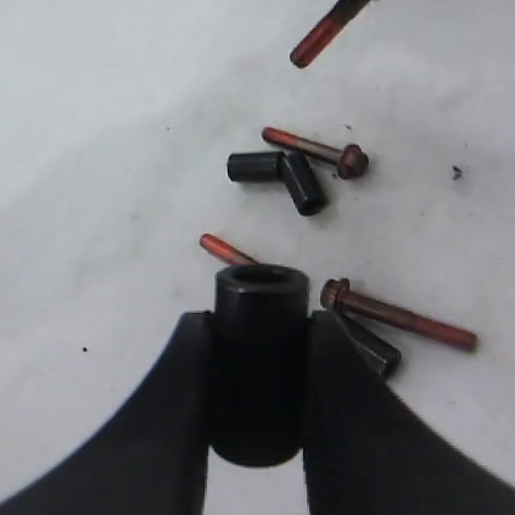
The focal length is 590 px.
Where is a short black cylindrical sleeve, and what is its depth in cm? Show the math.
Location: (262, 362)
Opposite edges: (254, 467), (263, 265)
Size in pixels = sqrt((263 - 254)^2 + (467 - 265)^2) = 202 px
True size: about 3.7 cm
Distance from the camera = focal length * true size / size in pixels = 590 * 3.7 / 202 = 10.8 cm
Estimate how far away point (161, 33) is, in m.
0.467
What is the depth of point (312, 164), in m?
0.352
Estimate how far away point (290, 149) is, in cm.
35.9
